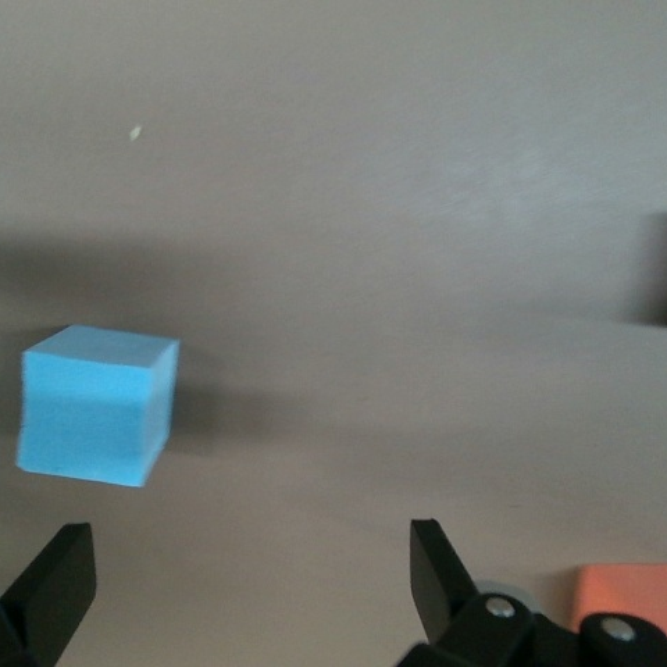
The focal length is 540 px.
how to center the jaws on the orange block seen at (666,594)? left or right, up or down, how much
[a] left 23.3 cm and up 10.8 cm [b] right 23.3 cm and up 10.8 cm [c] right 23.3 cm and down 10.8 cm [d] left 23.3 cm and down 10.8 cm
c
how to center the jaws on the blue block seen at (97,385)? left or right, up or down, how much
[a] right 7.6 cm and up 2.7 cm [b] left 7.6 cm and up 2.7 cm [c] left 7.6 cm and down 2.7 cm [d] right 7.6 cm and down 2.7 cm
b
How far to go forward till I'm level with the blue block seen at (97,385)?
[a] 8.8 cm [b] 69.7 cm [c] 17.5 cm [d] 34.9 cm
a
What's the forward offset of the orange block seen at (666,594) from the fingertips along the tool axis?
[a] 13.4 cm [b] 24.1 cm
a
